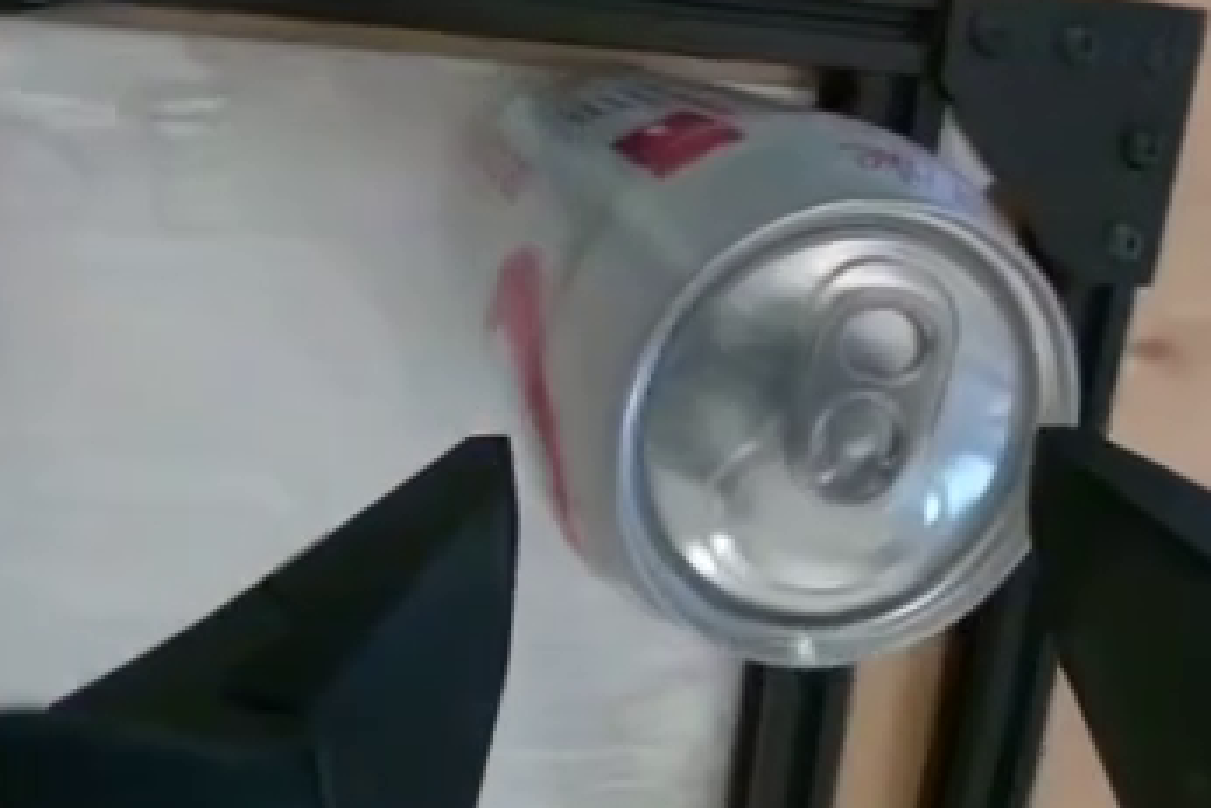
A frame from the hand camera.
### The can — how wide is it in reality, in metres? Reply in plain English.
Roughly 0.069 metres.

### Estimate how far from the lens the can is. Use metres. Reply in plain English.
0.126 metres from the camera.

